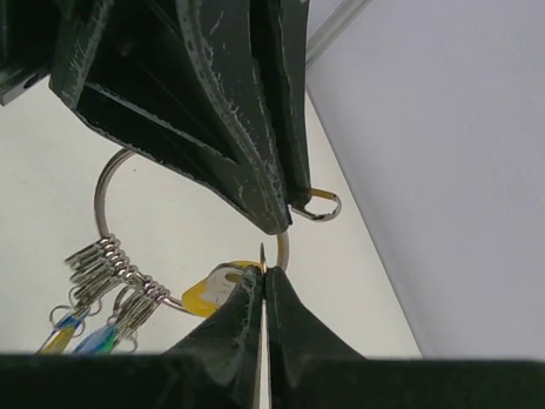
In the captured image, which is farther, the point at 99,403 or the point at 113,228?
the point at 113,228

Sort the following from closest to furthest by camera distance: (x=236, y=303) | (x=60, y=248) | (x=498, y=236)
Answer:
(x=236, y=303) → (x=60, y=248) → (x=498, y=236)

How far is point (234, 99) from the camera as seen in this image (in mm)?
114

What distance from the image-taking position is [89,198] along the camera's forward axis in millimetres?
497

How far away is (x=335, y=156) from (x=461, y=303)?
0.37 m

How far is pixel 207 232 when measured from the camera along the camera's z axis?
578 millimetres

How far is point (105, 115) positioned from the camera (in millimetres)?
143

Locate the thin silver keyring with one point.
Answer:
(103,189)

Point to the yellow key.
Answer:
[209,288]

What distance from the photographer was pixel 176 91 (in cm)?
13.3

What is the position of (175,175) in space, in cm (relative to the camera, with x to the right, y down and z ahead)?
(-12.6, -3.7, 59.5)

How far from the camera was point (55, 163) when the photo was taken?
49.3 centimetres

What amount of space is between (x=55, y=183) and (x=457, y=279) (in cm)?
59.1

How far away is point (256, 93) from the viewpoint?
0.12m

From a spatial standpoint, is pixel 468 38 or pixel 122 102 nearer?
pixel 122 102

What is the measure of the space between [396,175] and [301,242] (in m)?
0.24

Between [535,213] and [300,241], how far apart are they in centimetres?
33.6

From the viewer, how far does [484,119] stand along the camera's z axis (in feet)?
2.32

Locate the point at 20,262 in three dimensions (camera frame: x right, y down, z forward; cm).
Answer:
(-23.1, 5.3, 41.4)
